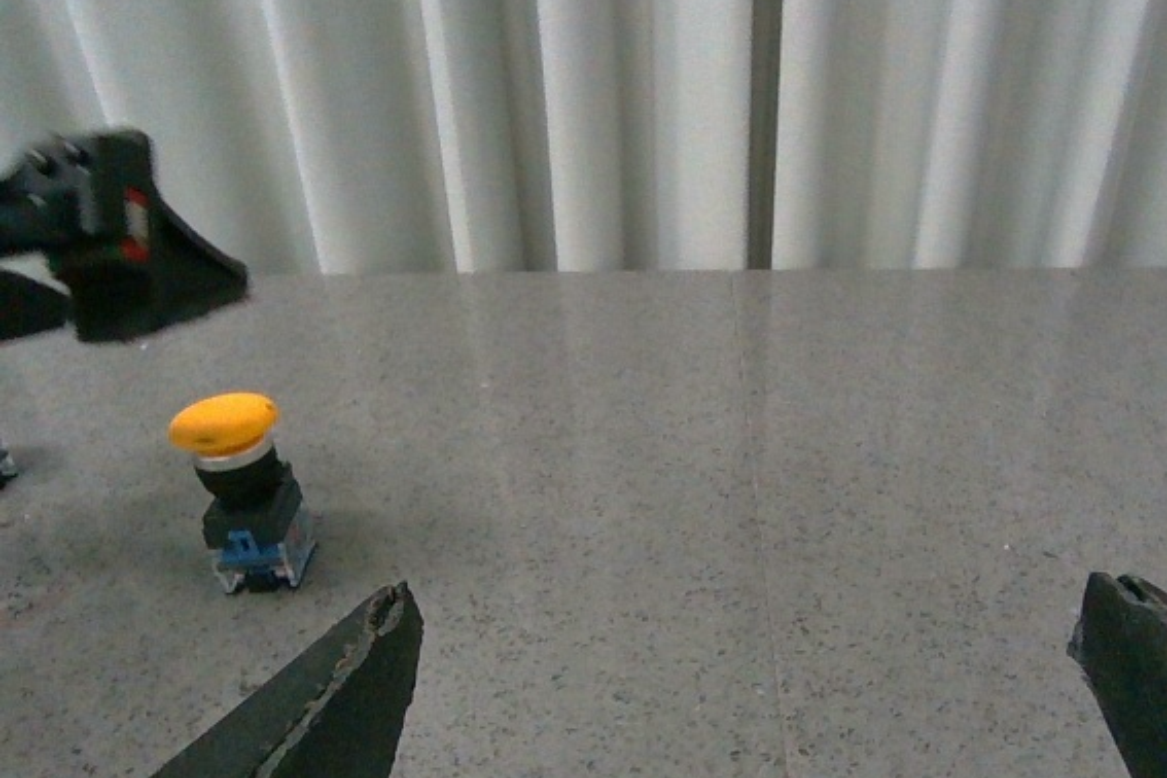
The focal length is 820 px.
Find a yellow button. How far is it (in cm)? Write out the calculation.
Position in the image: (227, 422)
Edge pixels: (171, 425), (272, 425)
Size in pixels = 272 - 171 = 101 px
Physical size ~ 3.6 cm
Depth = focal length * physical size / size in pixels = 820 * 3.6 / 101 = 29.2 cm
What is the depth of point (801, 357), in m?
0.52
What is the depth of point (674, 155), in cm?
65.5
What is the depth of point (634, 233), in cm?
69.7
